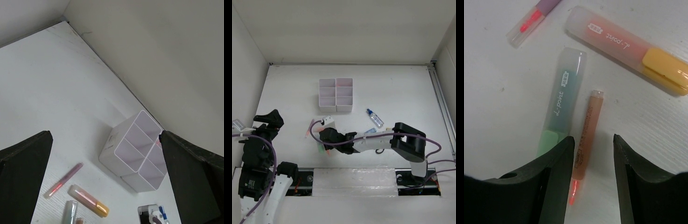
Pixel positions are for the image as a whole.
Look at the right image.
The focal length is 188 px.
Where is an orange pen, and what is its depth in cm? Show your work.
Position in the image: (588, 123)
Edges: (571, 203), (598, 90)
Size in pixels = sqrt((598 - 571)**2 + (203 - 90)**2) = 116 px
True size ~ 10.8 cm
Distance = focal length * true size / size in pixels = 188 * 10.8 / 116 = 17.5 cm
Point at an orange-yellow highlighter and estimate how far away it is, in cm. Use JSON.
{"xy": [627, 47], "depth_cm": 15.0}
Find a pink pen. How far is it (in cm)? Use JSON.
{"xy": [528, 21], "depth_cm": 17.3}
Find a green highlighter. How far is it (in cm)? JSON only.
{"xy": [562, 104], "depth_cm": 16.5}
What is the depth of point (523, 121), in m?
0.182
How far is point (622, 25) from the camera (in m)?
0.161
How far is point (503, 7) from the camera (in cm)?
17.9
